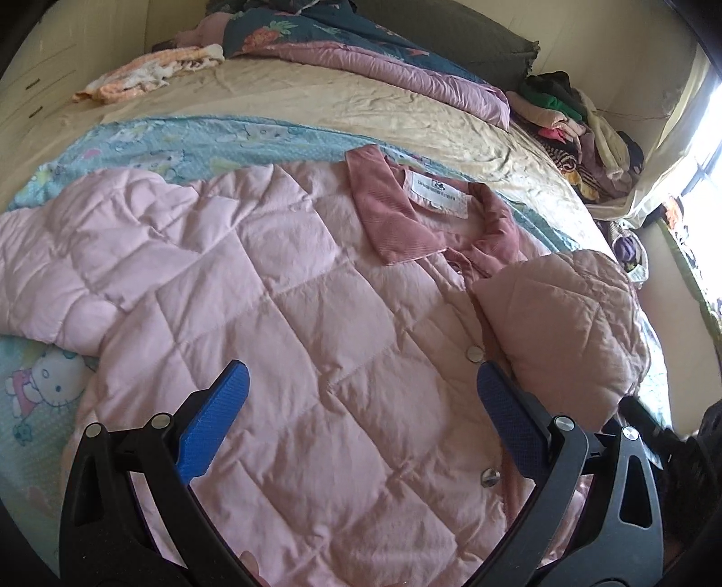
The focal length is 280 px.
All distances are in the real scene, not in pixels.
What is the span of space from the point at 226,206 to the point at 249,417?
0.561 ft

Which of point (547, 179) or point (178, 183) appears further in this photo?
point (547, 179)

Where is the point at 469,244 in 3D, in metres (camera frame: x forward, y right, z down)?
(0.291, 0.122, -0.048)

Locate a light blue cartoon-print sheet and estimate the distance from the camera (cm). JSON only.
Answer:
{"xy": [149, 149], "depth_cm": 27.3}

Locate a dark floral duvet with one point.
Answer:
(342,35)

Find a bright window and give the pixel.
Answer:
(709,135)

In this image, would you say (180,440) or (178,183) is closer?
(180,440)

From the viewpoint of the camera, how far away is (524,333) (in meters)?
0.193

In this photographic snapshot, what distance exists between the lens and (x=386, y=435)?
0.150m

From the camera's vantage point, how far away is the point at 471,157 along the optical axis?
54.7 centimetres

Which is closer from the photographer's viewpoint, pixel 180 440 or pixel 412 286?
pixel 180 440

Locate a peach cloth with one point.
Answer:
(144, 76)

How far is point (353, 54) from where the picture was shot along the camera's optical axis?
2.386 ft

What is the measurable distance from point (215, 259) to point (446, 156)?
19.14 inches

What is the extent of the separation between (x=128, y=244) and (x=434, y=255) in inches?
10.46

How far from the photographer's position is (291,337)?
17.1 cm

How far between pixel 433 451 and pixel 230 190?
26.9 centimetres

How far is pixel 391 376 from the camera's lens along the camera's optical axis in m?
0.175

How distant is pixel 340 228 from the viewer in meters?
0.241

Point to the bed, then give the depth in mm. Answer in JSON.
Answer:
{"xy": [315, 104], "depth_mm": 484}

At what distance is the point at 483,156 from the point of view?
59.0 cm

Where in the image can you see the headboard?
(474,49)

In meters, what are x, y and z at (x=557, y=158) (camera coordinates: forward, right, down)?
(1.116, 1.081, -0.704)
